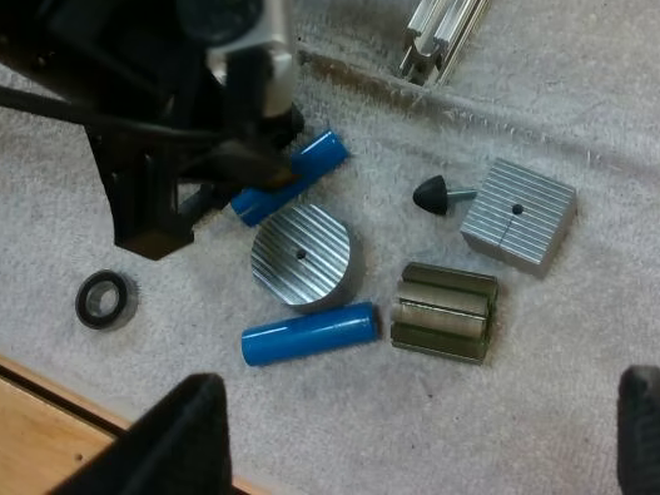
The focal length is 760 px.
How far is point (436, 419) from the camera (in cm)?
34.7
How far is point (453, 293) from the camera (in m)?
0.33
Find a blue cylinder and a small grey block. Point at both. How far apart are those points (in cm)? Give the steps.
Blue cylinder: pixel (345, 326), depth ~ 35.1 cm
Small grey block: pixel (517, 219), depth ~ 33.9 cm
Difference in the image plane ~ 9.2 cm
Depth difference = 35.1 - 33.9 = 1.2 cm
Distance = sqrt(difference in the image plane**2 + depth difference**2) = sqrt(9.2**2 + 1.2**2) = 9.3 cm
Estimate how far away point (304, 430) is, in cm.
35.8
